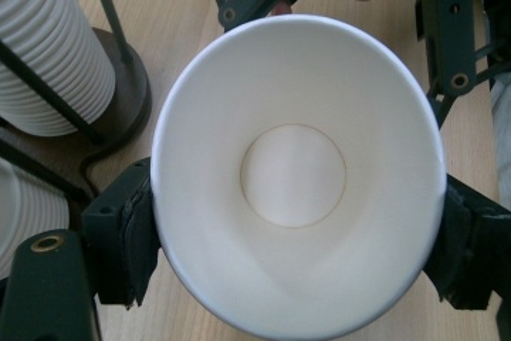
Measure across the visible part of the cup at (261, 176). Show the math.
Real span ≈ 7.6 cm
Endpoints: (152, 176), (444, 176)
Apparent span = 444 - 152 = 292 px
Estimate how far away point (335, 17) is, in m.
0.259
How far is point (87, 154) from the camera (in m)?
0.197
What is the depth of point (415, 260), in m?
0.077
